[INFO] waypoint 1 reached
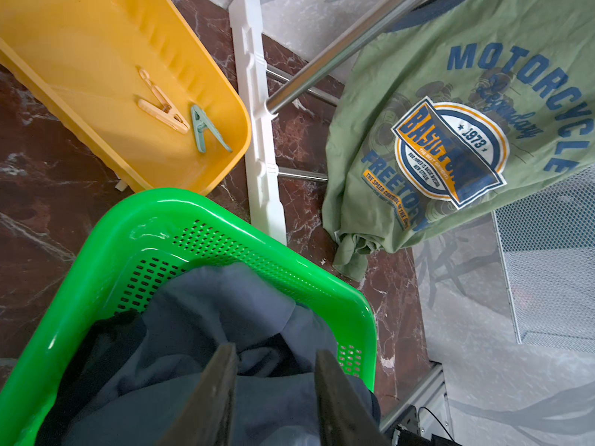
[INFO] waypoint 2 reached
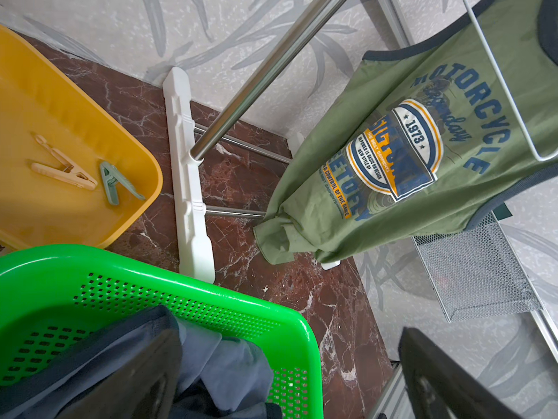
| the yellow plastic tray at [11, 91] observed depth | 29 cm |
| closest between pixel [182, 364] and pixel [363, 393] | pixel [182, 364] |
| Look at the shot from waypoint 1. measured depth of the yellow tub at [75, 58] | 24 cm |
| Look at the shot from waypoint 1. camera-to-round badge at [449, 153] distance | 41 cm |
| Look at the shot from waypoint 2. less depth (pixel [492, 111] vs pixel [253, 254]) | pixel [492, 111] |
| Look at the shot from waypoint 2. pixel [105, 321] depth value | 27 cm |
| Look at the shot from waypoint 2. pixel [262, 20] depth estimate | 44 cm |
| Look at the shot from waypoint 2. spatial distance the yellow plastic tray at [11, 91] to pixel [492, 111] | 59 cm |
